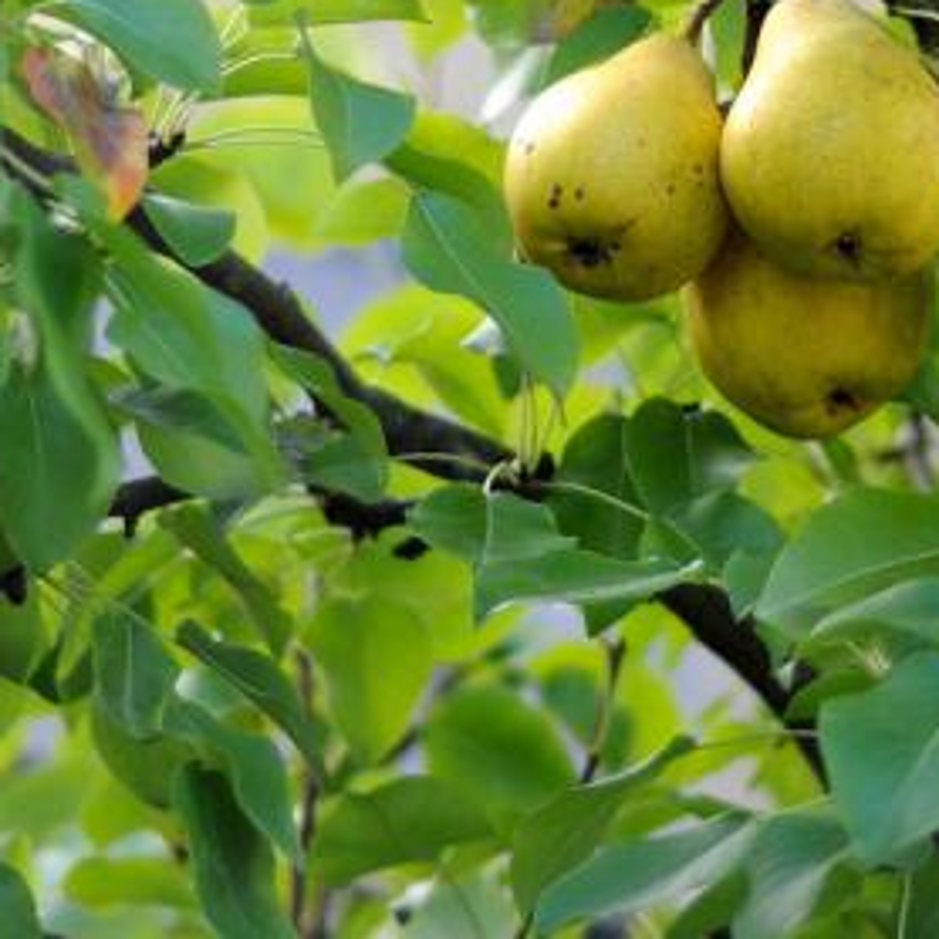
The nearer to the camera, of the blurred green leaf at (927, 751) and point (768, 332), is the blurred green leaf at (927, 751).
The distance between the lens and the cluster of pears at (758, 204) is 6 feet.
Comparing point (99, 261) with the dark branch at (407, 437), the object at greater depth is the dark branch at (407, 437).
